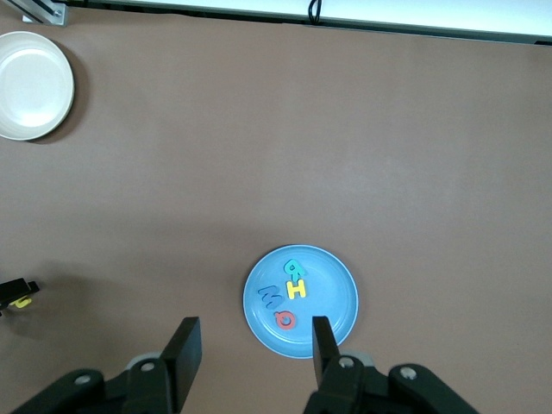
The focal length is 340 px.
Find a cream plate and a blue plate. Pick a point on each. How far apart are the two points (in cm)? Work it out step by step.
Cream plate: pixel (37, 84), depth ≈ 62.1 cm
Blue plate: pixel (305, 273), depth ≈ 58.9 cm
Offset in the image plane ≈ 61.1 cm
Depth offset = 62.1 − 58.9 = 3.2 cm
Total distance = √(offset in the image plane² + depth offset²) = √(61.1² + 3.2²) = 61.2 cm
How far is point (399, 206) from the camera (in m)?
0.580
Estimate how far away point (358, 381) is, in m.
0.103
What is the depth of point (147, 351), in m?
0.618
